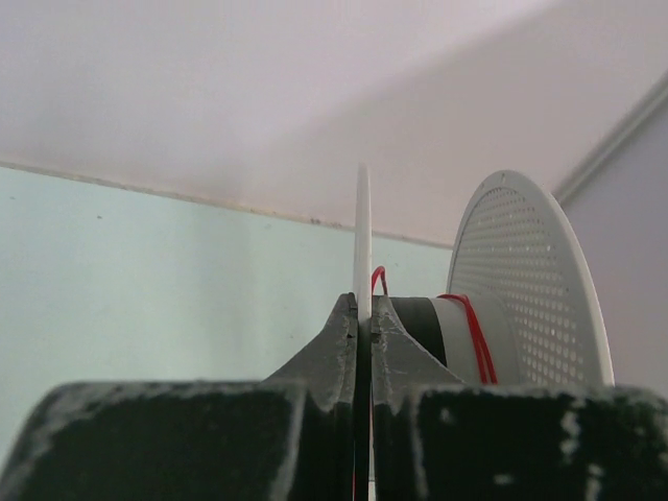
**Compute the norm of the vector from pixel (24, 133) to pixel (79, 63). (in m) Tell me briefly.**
The real-world distance between pixel (24, 133) and pixel (79, 63) is approximately 0.134 metres.

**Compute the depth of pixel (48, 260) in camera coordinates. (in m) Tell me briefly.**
The estimated depth of pixel (48, 260) from the camera is 0.571 metres.

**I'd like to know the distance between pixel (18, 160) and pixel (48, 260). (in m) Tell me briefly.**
The real-world distance between pixel (18, 160) and pixel (48, 260) is approximately 0.187 metres.

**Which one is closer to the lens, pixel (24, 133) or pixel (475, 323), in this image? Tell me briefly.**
Comparing pixel (24, 133) and pixel (475, 323), the smaller distance from the camera belongs to pixel (475, 323).

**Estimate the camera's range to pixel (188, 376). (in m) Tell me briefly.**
The z-distance from the camera to pixel (188, 376) is 0.544 metres.

